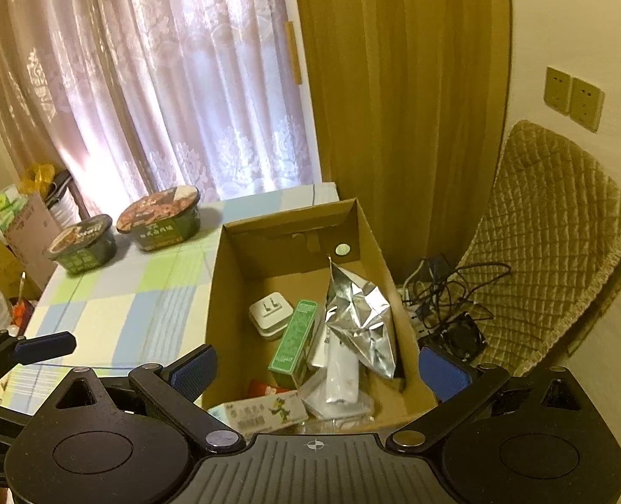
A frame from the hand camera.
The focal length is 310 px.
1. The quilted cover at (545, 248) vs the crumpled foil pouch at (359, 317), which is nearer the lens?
The crumpled foil pouch
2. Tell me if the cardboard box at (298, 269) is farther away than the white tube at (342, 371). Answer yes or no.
Yes
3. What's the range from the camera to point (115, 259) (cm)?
About 67.6 cm
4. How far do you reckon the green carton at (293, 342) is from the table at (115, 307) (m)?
About 0.412 m
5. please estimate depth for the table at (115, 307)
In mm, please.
About 555 mm
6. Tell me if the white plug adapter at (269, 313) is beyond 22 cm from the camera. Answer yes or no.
Yes
